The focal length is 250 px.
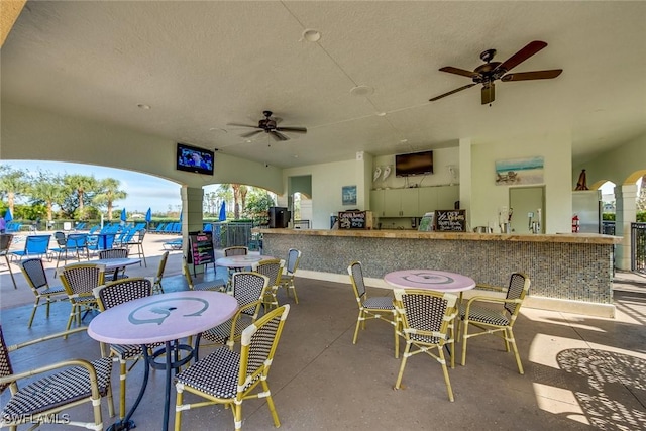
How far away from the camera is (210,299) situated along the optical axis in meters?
2.13

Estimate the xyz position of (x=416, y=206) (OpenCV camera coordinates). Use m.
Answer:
(2.61, -0.25, 7.11)

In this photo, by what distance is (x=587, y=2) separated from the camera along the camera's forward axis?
6.68 feet

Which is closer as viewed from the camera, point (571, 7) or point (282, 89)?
point (571, 7)

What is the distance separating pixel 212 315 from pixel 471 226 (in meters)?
6.28

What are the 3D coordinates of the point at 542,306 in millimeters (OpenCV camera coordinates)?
(3262, 1350, 3785)

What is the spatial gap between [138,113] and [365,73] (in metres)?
3.77

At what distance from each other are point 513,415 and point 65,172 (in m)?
26.2

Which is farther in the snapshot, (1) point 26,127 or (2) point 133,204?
(2) point 133,204

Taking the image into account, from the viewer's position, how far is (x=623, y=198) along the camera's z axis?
6.45 meters

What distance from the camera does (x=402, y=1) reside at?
2033mm

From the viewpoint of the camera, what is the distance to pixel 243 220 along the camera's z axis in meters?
13.2

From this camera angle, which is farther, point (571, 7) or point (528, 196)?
point (528, 196)

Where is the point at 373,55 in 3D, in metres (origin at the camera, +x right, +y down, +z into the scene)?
(0.55, -1.73, 2.74)

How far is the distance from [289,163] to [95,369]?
7.30m

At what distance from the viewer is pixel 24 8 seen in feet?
6.62

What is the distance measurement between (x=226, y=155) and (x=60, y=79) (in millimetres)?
4027

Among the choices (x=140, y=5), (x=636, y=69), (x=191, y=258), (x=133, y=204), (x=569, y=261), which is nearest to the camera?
(x=140, y=5)

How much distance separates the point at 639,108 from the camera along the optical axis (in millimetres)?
4148

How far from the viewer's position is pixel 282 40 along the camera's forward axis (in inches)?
98.3

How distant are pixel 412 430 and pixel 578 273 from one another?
3652 mm

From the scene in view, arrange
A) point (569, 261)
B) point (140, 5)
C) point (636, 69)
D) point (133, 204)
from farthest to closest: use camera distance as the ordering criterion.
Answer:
point (133, 204), point (569, 261), point (636, 69), point (140, 5)

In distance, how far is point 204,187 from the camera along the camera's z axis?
266 inches
